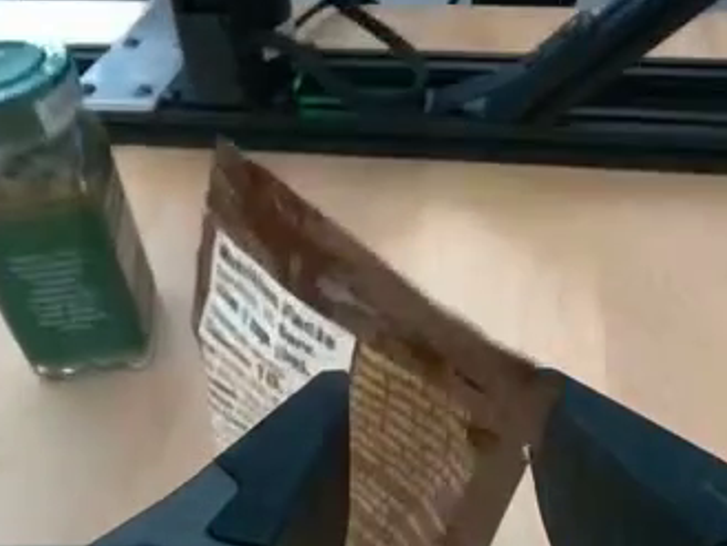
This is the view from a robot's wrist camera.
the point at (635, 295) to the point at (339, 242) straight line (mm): 185
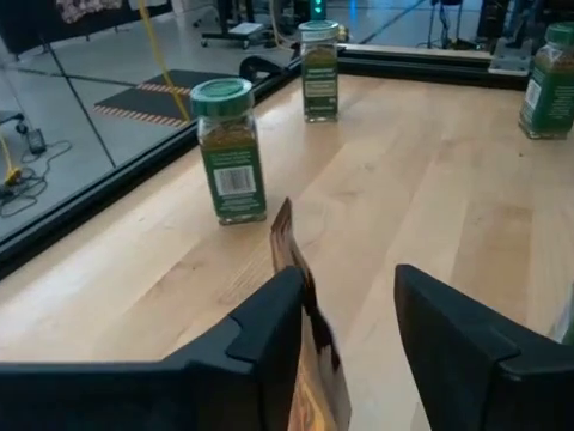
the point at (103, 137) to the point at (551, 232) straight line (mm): 2699
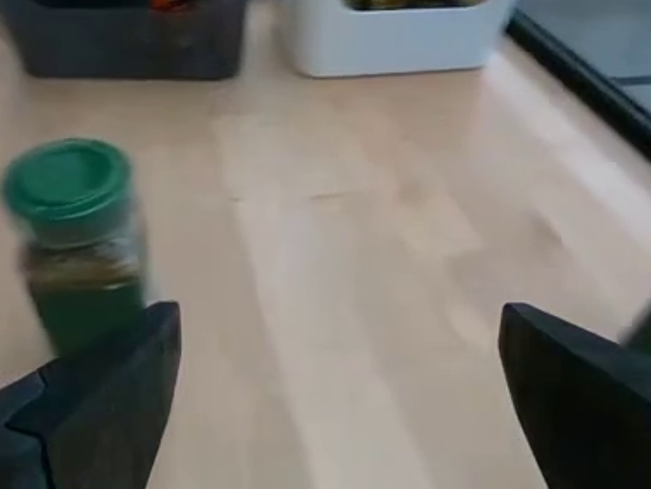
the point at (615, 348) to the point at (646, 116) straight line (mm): 405
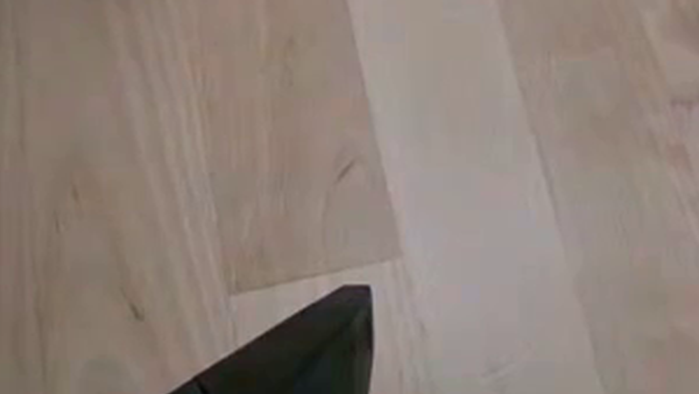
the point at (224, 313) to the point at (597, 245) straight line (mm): 105
